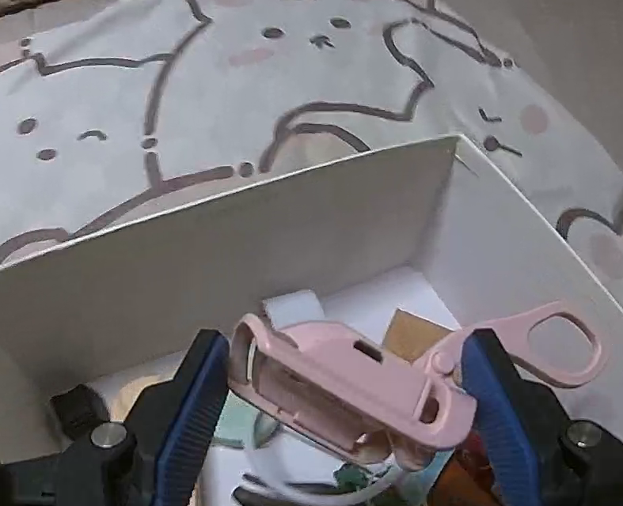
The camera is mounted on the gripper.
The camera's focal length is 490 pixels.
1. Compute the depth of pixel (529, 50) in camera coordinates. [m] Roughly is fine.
About 0.52 meters from the camera.
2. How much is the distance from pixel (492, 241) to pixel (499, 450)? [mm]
approx 182 millimeters
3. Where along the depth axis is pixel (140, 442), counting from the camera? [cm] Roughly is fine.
It's roughly 8 centimeters from the lens.
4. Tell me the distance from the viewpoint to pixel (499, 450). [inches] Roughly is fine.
3 inches from the camera.
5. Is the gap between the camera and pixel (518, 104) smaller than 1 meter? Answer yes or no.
yes
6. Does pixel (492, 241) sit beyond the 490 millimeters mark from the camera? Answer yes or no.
no
